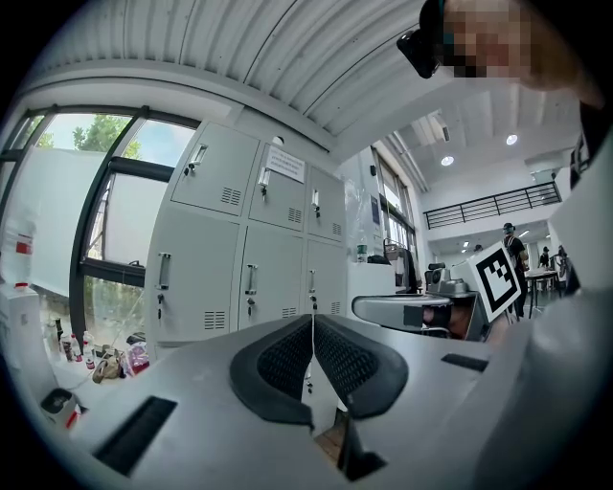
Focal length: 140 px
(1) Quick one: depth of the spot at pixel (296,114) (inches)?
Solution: about 50.1 inches
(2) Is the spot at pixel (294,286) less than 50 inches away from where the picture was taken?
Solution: yes
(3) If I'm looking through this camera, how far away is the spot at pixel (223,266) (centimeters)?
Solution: about 45.3 centimeters
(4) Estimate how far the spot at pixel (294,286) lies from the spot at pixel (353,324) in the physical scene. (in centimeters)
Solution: about 54.5 centimeters
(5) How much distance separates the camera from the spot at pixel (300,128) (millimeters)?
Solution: about 1359 millimeters
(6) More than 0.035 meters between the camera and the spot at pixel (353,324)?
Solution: yes
